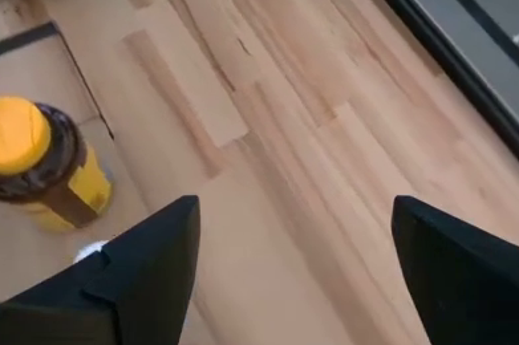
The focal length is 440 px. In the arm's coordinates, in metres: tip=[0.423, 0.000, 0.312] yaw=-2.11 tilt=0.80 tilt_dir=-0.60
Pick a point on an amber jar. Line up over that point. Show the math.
Amber jar: at (36, 162)
Spot straight below the gripper: (252, 307)
Error right in the picture ≈ -0.144 m
Error up in the picture ≈ 0.072 m
Picture right, in the arm's axes = (cos(yaw), sin(yaw)) = (cos(-2.11), sin(-2.11)) = (-0.513, -0.858)
Picture up, in the arm's axes = (-sin(yaw), cos(yaw)) = (0.858, -0.513)
Move = error right * picture right + error up * picture up = -0.144 * (-0.513, -0.858) + 0.072 * (0.858, -0.513) = (0.136, 0.087) m
New position = tip + move = (0.423, 0.000) + (0.136, 0.087) = (0.559, 0.087) m
Distance to move = sqrt(0.136^2 + 0.087^2) = 0.161 m
Already lined up (within 0.02 m)? 0.161 >= 0.02, so no
